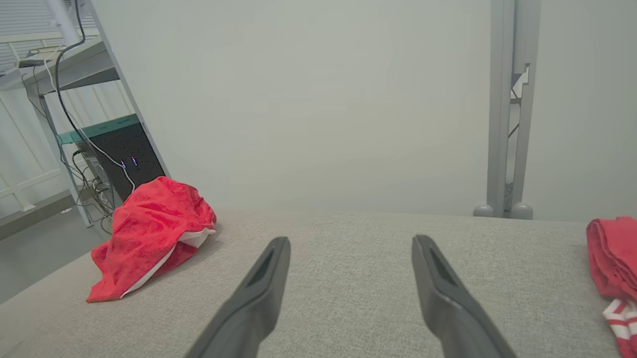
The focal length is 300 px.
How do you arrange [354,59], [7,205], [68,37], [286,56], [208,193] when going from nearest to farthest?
[354,59] < [286,56] < [208,193] < [68,37] < [7,205]

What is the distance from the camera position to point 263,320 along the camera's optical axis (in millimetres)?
78

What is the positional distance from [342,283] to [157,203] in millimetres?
272

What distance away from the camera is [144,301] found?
0.315 m

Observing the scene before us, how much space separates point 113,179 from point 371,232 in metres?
1.685

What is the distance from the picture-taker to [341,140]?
709 mm

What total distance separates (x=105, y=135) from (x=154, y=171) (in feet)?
0.936

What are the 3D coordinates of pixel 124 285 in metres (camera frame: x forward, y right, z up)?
(0.331, -0.211, -0.116)

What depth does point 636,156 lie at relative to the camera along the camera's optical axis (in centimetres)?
45.1

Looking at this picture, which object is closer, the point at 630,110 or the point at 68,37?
the point at 630,110

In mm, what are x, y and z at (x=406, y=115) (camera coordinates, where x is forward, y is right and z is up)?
(617, 177, 128)

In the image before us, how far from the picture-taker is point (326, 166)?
0.756 meters

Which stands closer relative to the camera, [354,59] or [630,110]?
[630,110]

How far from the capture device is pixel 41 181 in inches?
74.22

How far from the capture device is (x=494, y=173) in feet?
1.884

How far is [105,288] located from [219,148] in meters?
0.607

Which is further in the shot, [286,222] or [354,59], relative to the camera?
[354,59]

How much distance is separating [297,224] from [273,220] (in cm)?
4.9

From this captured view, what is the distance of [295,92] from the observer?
28.48 inches

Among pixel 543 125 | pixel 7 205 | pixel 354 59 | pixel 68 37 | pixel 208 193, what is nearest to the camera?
pixel 543 125

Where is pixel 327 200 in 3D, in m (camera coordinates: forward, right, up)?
(0.796, 0.022, -0.056)

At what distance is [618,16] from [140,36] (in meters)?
1.033

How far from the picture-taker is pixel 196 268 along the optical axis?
0.355 metres
